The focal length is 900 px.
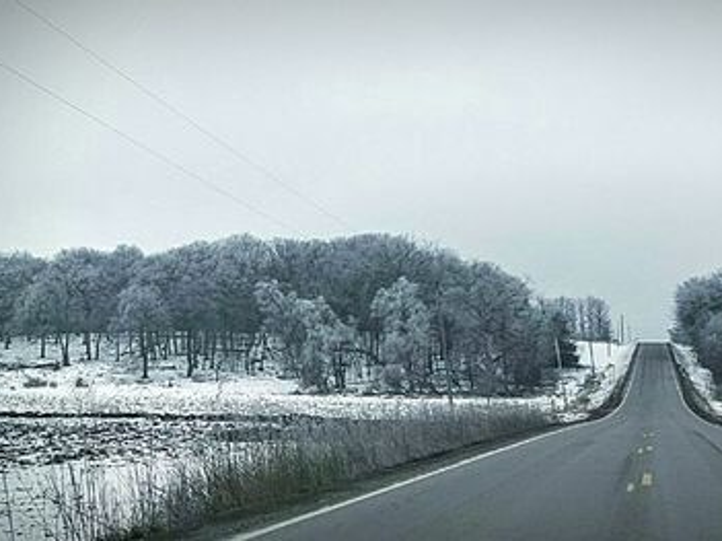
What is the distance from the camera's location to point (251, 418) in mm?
49003

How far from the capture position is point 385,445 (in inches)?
890

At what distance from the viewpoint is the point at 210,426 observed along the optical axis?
146 ft

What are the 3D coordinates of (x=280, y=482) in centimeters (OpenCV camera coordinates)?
(-141, 383, 1640)

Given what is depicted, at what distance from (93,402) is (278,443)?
52.7 meters

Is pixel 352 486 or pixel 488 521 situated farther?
pixel 352 486

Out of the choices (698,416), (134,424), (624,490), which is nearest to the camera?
(624,490)

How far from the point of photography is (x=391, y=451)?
2265 centimetres

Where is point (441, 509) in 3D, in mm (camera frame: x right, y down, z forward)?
(1153, 3371, 12611)

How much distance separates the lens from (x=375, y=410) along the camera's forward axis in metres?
50.9

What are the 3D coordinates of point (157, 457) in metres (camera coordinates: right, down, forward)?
(-6.09, 5.68, 27.91)

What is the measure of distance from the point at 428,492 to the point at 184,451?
52.3 ft

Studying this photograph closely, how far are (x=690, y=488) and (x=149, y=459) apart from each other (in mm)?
16774

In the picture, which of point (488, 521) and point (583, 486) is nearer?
point (488, 521)

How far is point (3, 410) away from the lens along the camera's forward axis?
6001 cm

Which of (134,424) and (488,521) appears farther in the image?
(134,424)

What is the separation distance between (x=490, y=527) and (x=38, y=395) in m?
73.2

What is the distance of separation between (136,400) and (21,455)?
4309 centimetres

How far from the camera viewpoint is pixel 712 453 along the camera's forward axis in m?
25.4

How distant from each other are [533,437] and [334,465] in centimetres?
1728

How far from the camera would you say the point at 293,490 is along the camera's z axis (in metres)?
16.4

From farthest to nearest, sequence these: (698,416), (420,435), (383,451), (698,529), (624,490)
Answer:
(698,416), (420,435), (383,451), (624,490), (698,529)

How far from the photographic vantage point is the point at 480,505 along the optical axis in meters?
13.1
